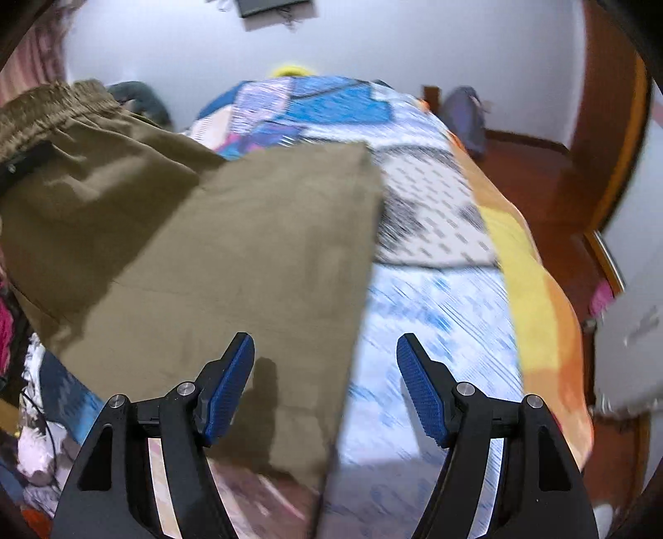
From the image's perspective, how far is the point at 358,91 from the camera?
0.50 m

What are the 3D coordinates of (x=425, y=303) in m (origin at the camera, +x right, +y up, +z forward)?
(0.076, -0.021, 0.180)

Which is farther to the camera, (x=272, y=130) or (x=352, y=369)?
(x=272, y=130)

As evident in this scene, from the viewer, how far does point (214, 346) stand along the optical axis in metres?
0.14

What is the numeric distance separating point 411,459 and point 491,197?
0.30 meters

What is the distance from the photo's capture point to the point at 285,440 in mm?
113

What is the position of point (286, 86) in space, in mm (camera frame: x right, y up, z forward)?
(-112, 569, 612)

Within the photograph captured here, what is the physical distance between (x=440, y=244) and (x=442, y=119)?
139.5 cm

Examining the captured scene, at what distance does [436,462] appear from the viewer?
0.339 ft

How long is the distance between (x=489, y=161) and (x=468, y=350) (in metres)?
1.52

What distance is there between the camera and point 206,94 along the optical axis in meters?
1.20

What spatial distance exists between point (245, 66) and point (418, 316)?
5.376 feet

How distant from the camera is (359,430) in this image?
0.412 ft

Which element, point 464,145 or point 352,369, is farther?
point 464,145

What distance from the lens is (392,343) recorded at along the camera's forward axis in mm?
160

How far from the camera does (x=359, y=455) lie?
0.375 feet

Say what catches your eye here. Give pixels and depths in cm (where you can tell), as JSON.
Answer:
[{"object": "waistband", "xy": [49, 108]}, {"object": "quilt", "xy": [431, 314], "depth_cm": 17.3}, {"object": "pants", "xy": [233, 257], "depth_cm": 17.4}]

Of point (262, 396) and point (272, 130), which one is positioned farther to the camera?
point (272, 130)
